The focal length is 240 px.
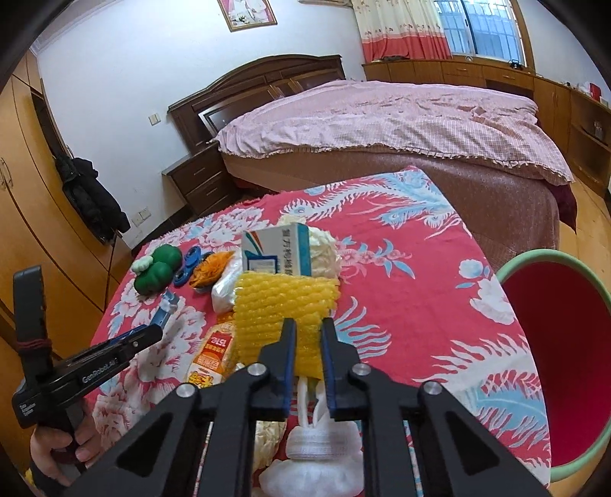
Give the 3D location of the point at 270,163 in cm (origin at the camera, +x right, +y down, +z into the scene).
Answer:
(-18.9, -53.5, 113.2)

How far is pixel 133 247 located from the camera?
5.386ft

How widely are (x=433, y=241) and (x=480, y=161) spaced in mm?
457

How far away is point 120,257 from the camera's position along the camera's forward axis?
4.176 feet

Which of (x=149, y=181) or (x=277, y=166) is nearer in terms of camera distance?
(x=277, y=166)

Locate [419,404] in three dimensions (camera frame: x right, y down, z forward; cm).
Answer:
(3.8, 4.6, 6.2)

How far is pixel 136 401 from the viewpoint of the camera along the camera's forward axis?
171 mm

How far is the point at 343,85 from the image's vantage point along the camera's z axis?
1787 mm

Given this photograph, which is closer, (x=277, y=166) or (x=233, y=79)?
(x=277, y=166)

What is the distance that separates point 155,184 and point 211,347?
1975 millimetres

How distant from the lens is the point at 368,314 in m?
0.177

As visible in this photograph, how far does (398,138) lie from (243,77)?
184.6cm

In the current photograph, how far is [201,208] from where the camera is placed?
161.8cm

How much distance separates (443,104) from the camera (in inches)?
30.23

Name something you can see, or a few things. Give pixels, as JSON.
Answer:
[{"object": "yellow foam net", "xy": [282, 306]}]

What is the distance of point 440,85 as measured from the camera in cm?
128.6

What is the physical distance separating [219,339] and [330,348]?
11.8 cm

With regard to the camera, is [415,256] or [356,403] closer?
[356,403]
